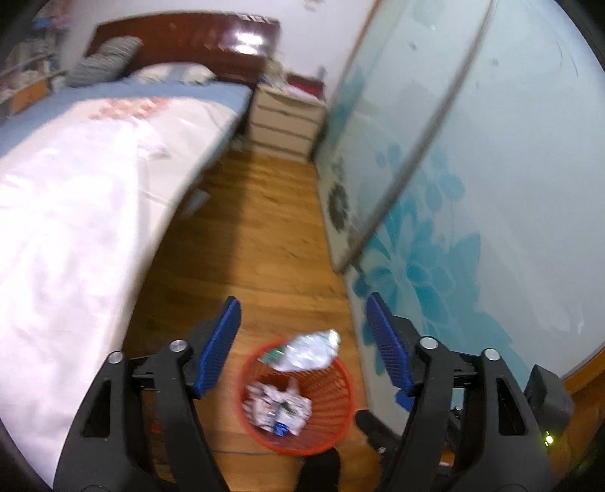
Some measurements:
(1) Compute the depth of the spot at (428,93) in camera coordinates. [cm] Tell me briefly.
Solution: The distance between the lens and the spot at (428,93) is 57.4 cm.
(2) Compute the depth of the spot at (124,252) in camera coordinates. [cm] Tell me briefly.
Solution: The distance between the lens and the spot at (124,252) is 22.7 cm.
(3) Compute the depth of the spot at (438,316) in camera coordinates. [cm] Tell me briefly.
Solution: The distance between the lens and the spot at (438,316) is 48.5 cm.
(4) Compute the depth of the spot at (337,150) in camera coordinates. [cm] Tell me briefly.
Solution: The distance between the lens and the spot at (337,150) is 127.6 cm.
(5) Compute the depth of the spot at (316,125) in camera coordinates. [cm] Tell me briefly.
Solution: The distance between the lens and the spot at (316,125) is 149.8 cm.
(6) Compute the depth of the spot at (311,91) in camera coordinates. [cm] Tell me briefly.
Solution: The distance between the lens and the spot at (311,91) is 145.9 cm.
